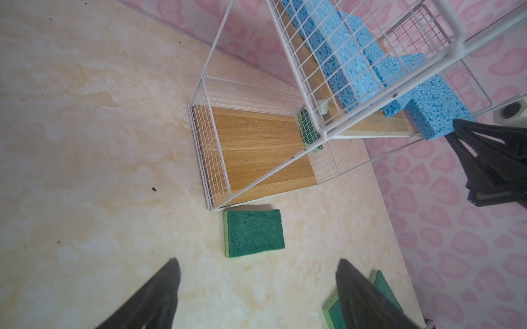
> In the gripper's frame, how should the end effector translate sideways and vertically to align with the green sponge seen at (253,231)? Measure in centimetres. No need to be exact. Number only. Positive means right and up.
(-1, -16)
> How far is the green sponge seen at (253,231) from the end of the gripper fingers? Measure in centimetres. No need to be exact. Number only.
24
